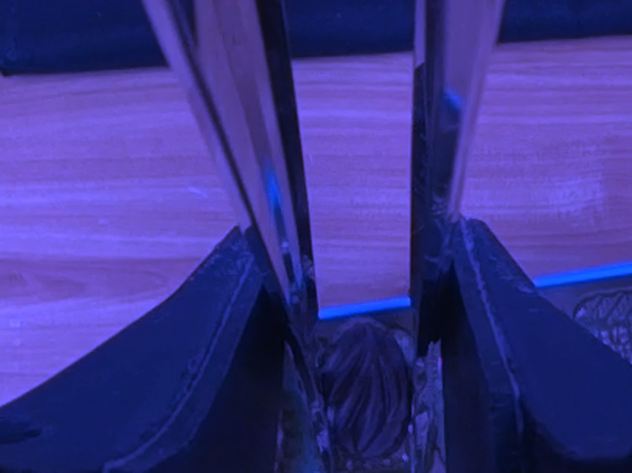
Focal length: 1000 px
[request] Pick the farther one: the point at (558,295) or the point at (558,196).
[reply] The point at (558,196)
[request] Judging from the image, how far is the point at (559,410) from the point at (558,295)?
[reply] Approx. 0.206 m
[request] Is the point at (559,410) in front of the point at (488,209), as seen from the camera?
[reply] Yes
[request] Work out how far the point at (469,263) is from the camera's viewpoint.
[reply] Approx. 0.121 m
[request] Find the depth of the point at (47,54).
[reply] Approx. 0.349 m
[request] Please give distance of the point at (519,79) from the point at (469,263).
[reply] Approx. 0.241 m
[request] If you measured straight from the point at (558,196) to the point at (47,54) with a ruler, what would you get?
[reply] Approx. 0.183 m
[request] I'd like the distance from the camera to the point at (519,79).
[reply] Approx. 0.348 m
